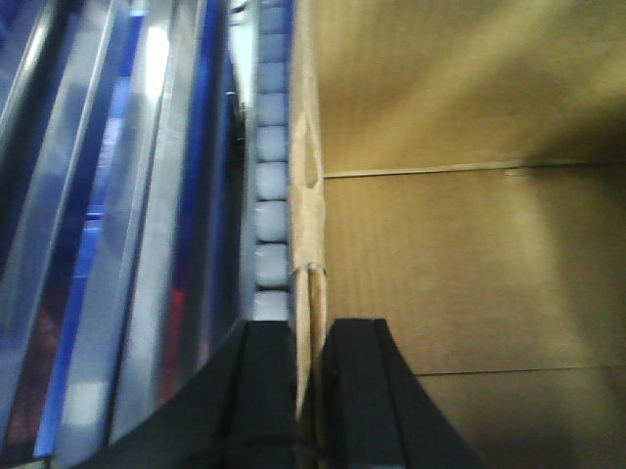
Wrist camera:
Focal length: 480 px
<question>From where this photo was taken, how far away is point x=190, y=38? Measure in centimeters. No need to be exact.</question>
<answer>about 47 cm</answer>
<question>If I'm looking through this camera, how far away is point x=427, y=40? Measure in centimeters. No need to be exact.</question>
<answer>about 25 cm</answer>
<question>how far away is point x=452, y=450 from the camera in this shot
Measure in centimeters. No need to be exact.</question>
<answer>about 7 cm</answer>
